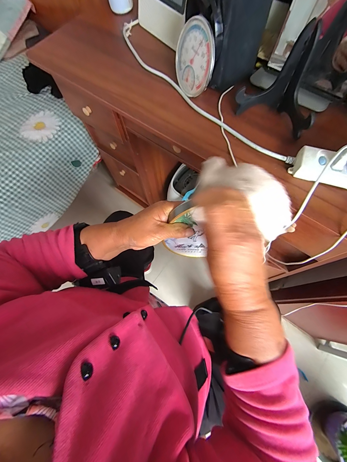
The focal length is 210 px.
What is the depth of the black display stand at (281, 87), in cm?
37.0
